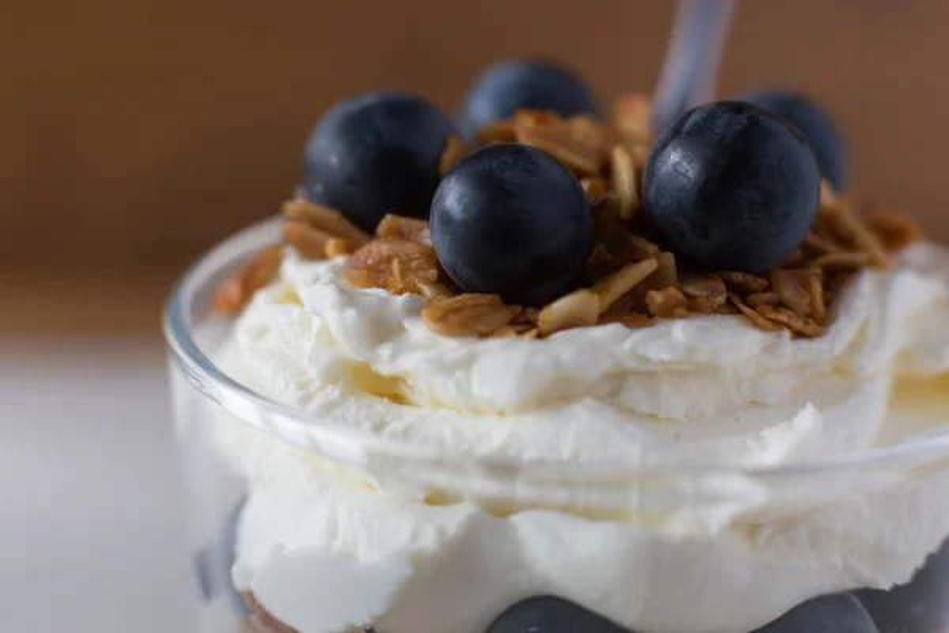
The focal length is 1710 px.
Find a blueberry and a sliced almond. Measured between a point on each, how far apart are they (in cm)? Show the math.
Blueberry: at (731, 187), depth ≈ 15.7 cm
Sliced almond: at (394, 266), depth ≈ 16.3 cm
Difference in the image plane ≈ 3.2 cm
Depth difference = 16.3 − 15.7 = 0.6 cm
Distance = √(difference in the image plane² + depth difference²) = √(3.2² + 0.6²) = 3.3 cm
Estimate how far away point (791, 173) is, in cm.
15.9
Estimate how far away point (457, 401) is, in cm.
15.1
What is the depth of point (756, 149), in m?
0.157
